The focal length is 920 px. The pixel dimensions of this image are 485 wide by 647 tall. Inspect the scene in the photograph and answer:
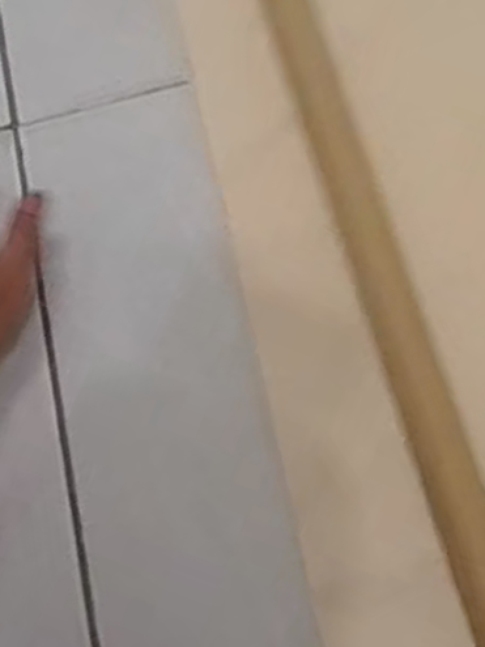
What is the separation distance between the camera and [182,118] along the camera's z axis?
2.128 feet

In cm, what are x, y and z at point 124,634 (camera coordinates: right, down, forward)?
(-6.7, 18.1, 59.0)

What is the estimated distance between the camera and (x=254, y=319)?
1.953 feet

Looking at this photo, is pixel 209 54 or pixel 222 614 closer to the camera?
pixel 222 614

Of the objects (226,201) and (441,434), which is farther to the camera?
(226,201)

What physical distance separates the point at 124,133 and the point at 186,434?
0.714ft

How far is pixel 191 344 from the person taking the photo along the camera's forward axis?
1.996 ft

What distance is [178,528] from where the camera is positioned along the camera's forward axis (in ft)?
1.957

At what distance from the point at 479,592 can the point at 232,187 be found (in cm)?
29.3

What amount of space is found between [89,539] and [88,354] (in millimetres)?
113

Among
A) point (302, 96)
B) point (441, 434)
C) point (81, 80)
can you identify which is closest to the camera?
point (441, 434)

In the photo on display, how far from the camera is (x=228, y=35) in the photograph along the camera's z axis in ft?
2.114

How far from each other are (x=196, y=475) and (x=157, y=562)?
0.055 meters

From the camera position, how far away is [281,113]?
2.027 ft

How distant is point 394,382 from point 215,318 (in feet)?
0.401

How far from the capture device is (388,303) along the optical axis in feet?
1.902

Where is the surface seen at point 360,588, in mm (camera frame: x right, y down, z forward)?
(70, 153, 560)

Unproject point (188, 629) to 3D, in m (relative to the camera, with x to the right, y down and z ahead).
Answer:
(-0.029, 0.178, 0.585)

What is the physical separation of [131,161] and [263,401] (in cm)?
19.5

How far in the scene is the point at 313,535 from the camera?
22.59 inches

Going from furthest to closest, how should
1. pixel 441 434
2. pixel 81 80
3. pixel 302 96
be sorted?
pixel 81 80
pixel 302 96
pixel 441 434

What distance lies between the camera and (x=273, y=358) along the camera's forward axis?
0.591m
